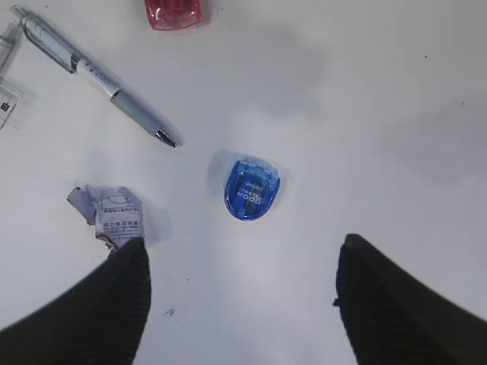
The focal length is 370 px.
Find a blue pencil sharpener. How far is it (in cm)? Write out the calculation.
Location: (251, 189)
Edges: (237, 218), (264, 161)
Size in pixels = sqrt((264 - 237)^2 + (218 - 161)^2) = 63 px
Physical size ≈ 4.8 cm
Depth = focal length * physical size / size in pixels = 370 * 4.8 / 63 = 28.2 cm
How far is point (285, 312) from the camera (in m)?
0.293
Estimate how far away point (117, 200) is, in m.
0.272
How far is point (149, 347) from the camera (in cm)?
29.5
